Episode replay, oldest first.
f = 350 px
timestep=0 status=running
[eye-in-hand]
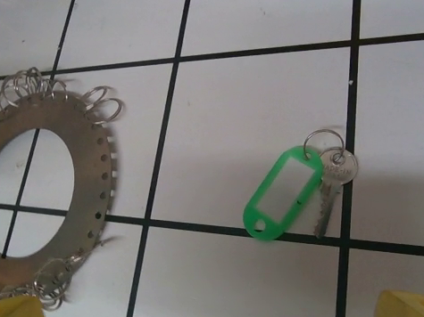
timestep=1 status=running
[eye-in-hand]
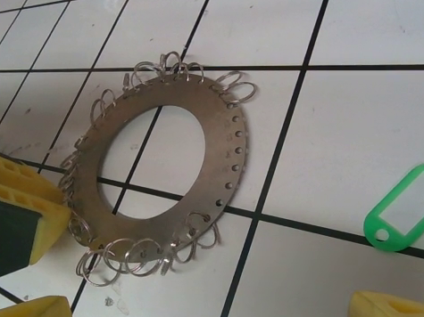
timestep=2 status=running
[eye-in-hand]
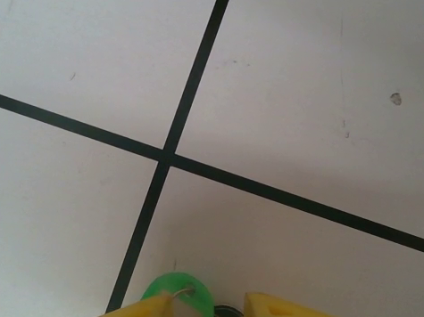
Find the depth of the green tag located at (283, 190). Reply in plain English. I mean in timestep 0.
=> I'd estimate 0.167 meters.
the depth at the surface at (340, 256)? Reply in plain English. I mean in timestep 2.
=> Looks like 0.107 meters.
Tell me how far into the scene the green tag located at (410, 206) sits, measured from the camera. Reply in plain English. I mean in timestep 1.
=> It's about 0.162 meters away.
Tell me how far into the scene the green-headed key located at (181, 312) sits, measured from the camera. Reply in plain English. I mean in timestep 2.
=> The depth is 0.103 meters.
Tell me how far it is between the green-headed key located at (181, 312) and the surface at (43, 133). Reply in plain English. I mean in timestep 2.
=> My estimate is 0.070 meters.
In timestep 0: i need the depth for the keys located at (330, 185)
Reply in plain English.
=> Approximately 0.161 meters.
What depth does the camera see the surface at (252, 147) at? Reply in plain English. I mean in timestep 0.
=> The depth is 0.182 meters.
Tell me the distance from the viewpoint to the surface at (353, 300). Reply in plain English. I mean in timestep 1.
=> Roughly 0.090 meters from the viewpoint.
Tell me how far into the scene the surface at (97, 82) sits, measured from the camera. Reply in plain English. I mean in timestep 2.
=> It's 0.112 meters away.
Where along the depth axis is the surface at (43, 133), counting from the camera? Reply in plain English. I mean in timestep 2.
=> Roughly 0.110 meters.
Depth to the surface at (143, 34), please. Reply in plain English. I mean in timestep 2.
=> Its depth is about 0.115 meters.
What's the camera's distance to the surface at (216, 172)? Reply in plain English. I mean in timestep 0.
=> It's about 0.184 meters away.
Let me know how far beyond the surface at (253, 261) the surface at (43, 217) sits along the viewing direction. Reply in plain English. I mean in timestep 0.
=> 0.051 meters.
